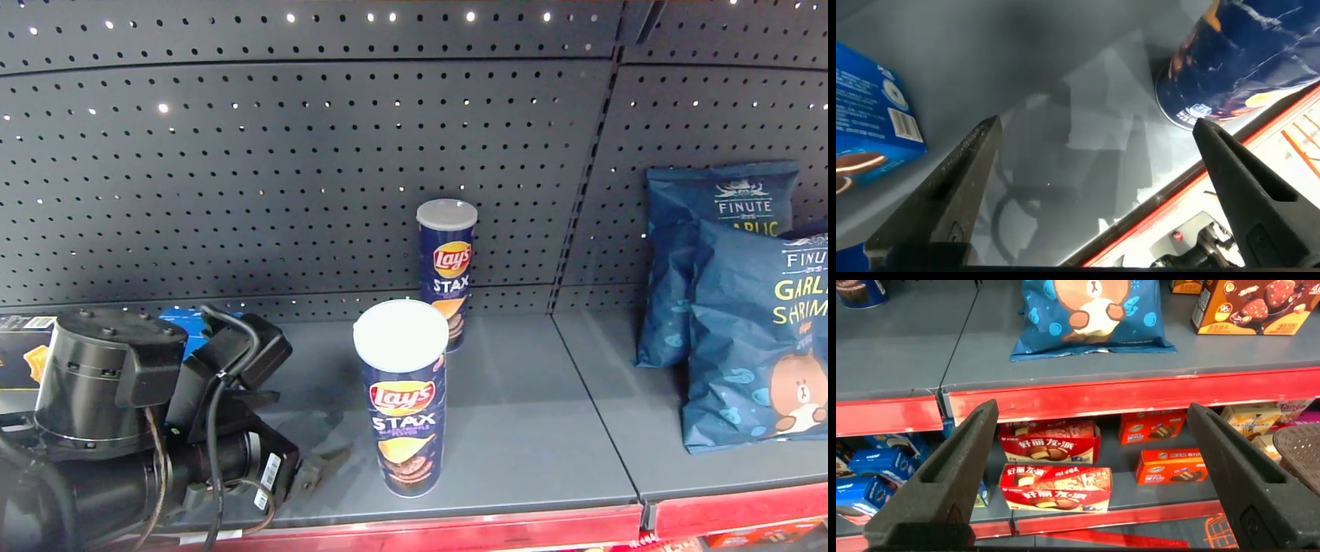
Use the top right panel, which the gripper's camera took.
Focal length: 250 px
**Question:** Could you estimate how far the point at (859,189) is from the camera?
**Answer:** The camera is 7.6 in from the point at (859,189).

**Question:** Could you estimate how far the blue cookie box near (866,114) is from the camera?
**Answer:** The camera is 5.9 in from the blue cookie box near (866,114).

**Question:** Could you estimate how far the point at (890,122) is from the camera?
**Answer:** The camera is 6.5 in from the point at (890,122).

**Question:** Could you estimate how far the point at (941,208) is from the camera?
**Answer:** The camera is 3.0 in from the point at (941,208).

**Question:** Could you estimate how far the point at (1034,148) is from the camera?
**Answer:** The camera is 8.1 in from the point at (1034,148).

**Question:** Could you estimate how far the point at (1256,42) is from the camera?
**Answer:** The camera is 3.5 in from the point at (1256,42).

